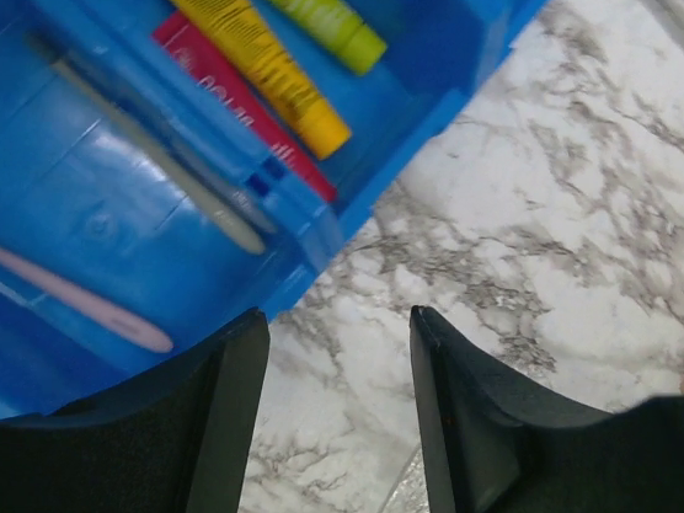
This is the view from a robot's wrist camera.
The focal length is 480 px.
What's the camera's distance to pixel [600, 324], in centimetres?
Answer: 43.4
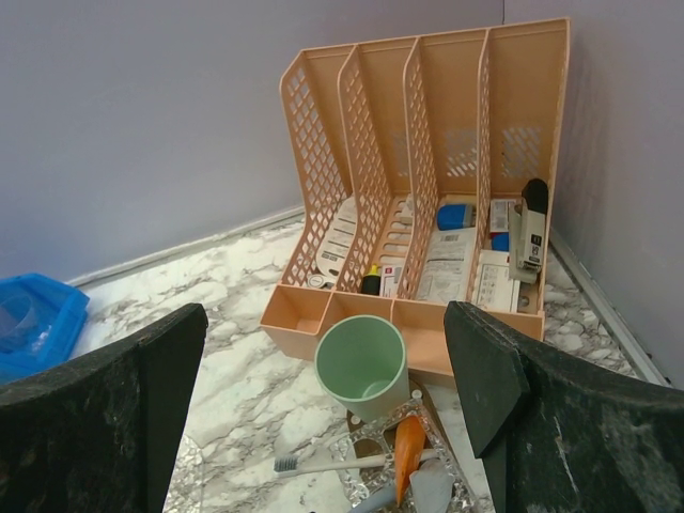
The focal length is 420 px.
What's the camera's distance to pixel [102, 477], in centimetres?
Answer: 8.3
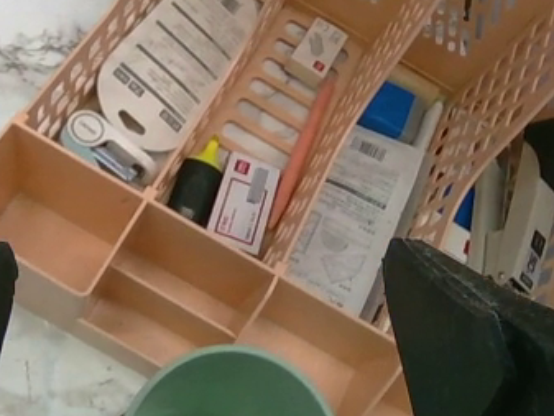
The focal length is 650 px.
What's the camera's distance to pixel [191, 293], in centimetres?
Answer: 40.2
